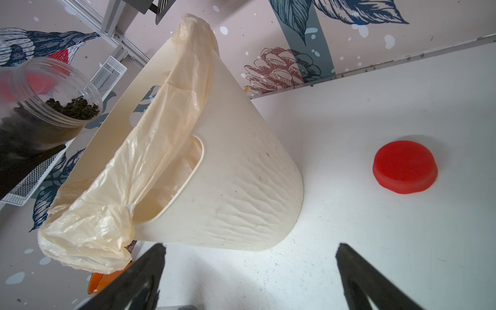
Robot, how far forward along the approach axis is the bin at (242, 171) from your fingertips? Approx. 105 mm.
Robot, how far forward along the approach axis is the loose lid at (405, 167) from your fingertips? Approx. 148 mm.
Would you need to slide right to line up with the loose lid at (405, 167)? Yes.
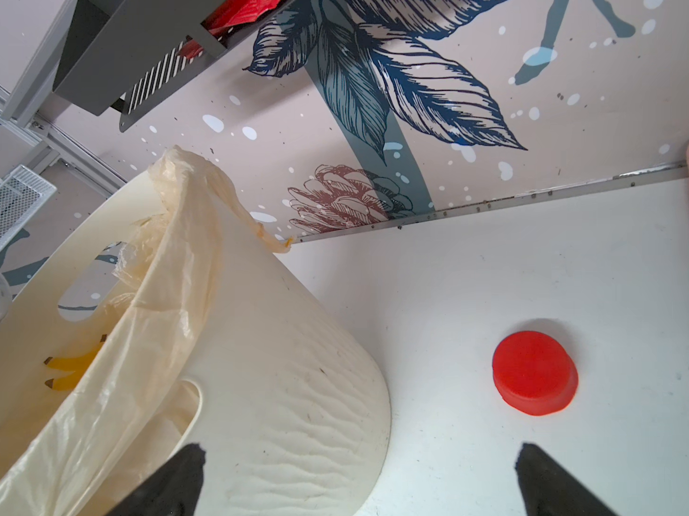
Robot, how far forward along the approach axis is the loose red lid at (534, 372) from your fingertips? Approx. 163 mm.
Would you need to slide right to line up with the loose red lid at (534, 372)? Yes.
